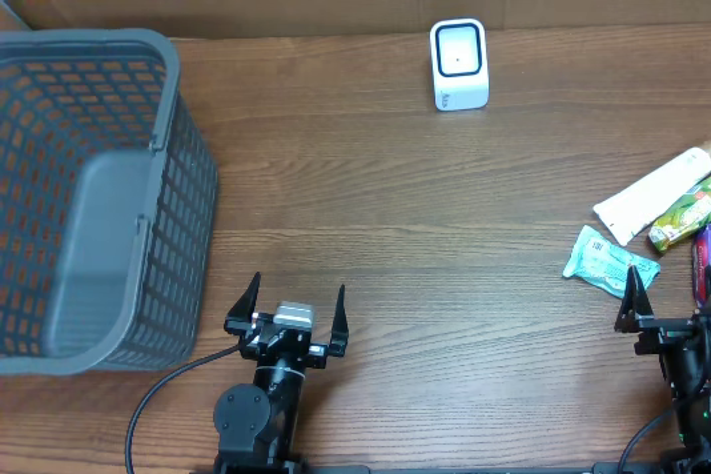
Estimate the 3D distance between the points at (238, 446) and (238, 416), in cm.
2.9
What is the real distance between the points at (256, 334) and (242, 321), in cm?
2.3
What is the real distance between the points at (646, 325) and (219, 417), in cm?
46.4
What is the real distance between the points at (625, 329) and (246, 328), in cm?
43.5
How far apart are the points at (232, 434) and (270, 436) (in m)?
0.047
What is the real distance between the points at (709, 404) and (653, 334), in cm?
10.7
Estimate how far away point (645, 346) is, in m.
0.695
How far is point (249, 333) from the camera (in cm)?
69.5
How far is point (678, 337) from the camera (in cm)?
67.0
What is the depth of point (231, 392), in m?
0.609
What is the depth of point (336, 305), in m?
0.744
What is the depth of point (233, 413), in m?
0.600
